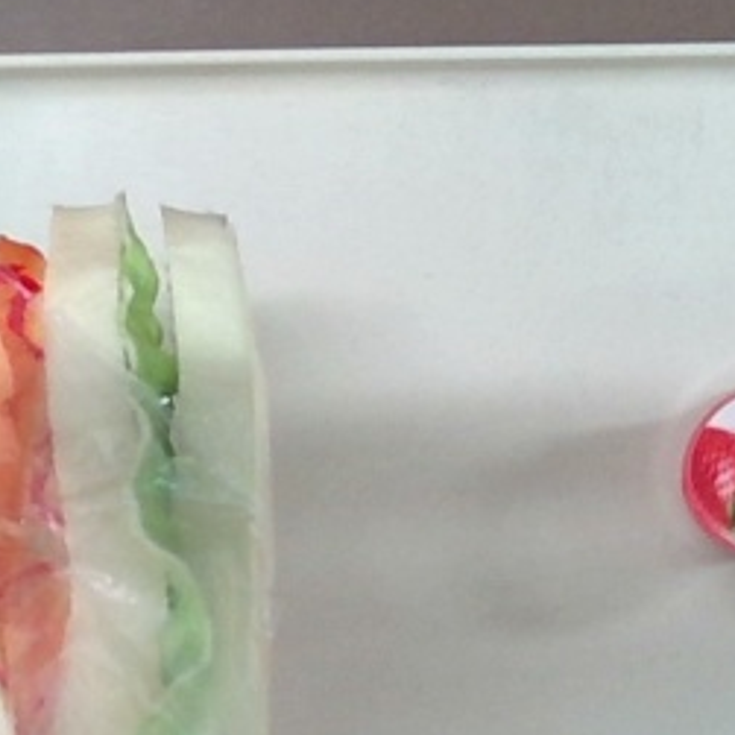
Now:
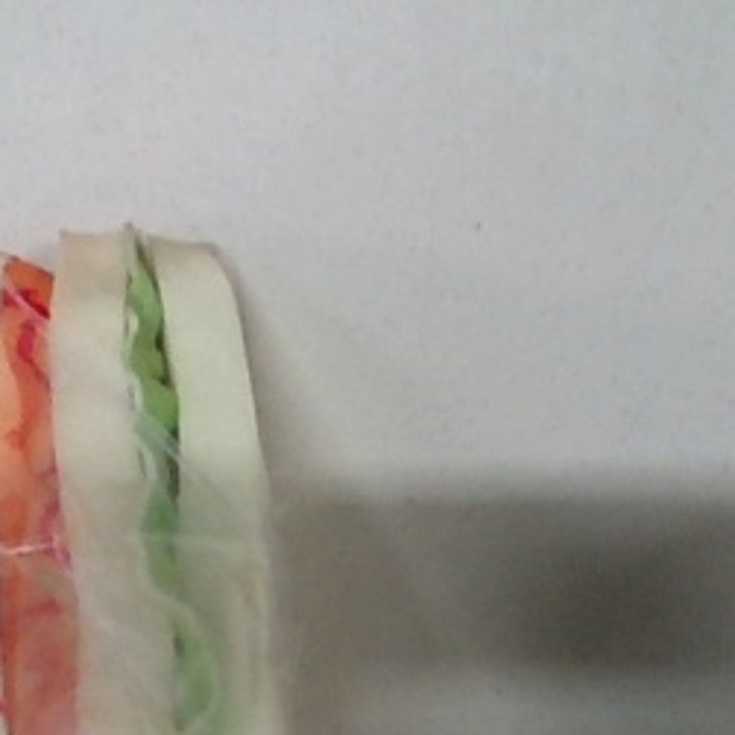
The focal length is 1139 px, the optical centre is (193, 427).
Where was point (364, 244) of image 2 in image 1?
[362, 288]
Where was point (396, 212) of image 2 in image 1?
[381, 269]
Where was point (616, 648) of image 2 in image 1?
[512, 518]
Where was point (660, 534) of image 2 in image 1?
[535, 451]
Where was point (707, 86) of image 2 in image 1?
[556, 191]
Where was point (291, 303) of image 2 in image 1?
[320, 325]
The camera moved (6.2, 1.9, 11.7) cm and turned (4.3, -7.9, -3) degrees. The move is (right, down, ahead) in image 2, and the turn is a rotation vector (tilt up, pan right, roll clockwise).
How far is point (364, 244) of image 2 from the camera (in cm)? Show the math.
Same point in image 1: (362, 288)
Lens distortion: small
Without the rotation = (362, 288) rotated by (-4.3, 7.9, 3) degrees = (530, 385)
Disparity in x = 530 - 364 = 166 px
Pixels from centre = 530 - 193 = 337 px
Depth = (focal length · move right - pixels from centre · move ahead) / disparity = (1139 · 6.2 - 337 · 11.7) / 166 = (7061.8 - 3942.9) / 166 = 3118.9 / 166 = 18.8 cm
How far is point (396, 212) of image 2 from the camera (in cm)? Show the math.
Same point in image 1: (381, 269)
Lens distortion: small
Without the rotation = (381, 269) rotated by (-4.3, 7.9, 3) degrees = (551, 366)
Disparity in x = 551 - 396 = 155 px
Pixels from centre = 551 - 193 = 358 px
Depth = (focal length · move right - pixels from centre · move ahead) / disparity = (1139 · 6.2 - 358 · 11.7) / 155 = (7061.8 - 4188.6) / 155 = 2873.2 / 155 = 18.5 cm
